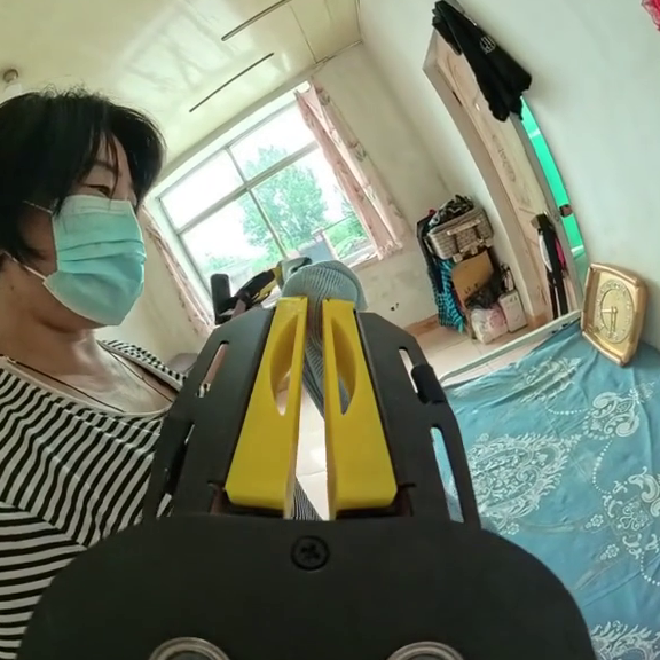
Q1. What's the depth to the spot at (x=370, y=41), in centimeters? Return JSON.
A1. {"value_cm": 289.7}

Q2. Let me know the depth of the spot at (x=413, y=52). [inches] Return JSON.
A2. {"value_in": 88.3}

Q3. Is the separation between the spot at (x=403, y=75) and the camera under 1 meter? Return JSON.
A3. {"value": false}

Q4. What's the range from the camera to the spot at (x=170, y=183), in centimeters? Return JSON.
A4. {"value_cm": 449.1}

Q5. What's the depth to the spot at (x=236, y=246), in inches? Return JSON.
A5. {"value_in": 186.0}

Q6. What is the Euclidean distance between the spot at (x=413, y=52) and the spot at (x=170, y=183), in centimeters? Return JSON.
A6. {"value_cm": 413.4}

